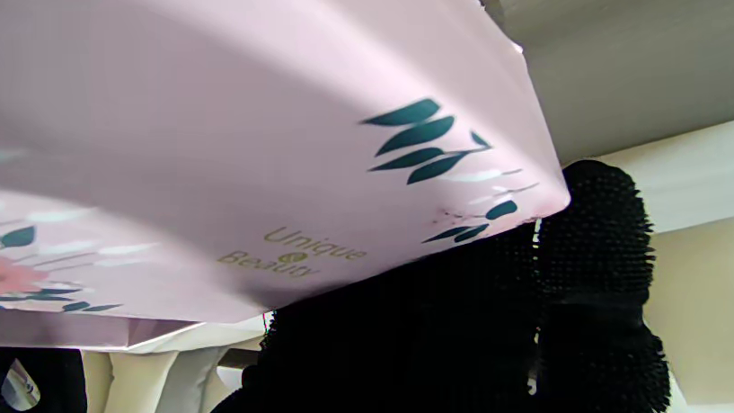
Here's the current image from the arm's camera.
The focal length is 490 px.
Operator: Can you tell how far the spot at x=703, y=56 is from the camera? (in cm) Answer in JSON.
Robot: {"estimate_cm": 29}
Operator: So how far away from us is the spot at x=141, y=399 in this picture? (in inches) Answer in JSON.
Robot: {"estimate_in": 24}
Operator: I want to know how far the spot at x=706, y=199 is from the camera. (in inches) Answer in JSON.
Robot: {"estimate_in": 15}
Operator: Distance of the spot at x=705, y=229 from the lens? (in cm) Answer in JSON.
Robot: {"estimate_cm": 36}
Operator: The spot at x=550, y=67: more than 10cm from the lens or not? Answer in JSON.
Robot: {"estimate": true}
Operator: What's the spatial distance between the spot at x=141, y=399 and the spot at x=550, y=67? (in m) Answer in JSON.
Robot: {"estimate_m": 0.61}
